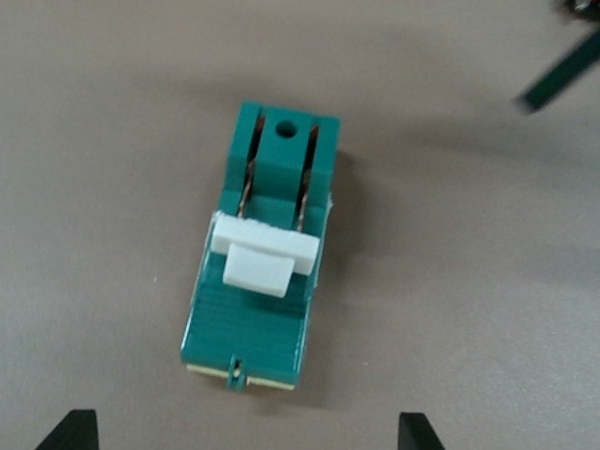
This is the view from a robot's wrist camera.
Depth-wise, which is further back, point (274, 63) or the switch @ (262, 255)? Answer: point (274, 63)
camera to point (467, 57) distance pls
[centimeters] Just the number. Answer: 29.6
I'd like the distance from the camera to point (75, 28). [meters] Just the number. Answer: 0.279
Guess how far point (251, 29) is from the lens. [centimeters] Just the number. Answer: 29.0
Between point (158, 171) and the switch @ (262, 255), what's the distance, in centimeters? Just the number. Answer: 9.1
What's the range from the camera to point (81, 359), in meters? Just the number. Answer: 0.199
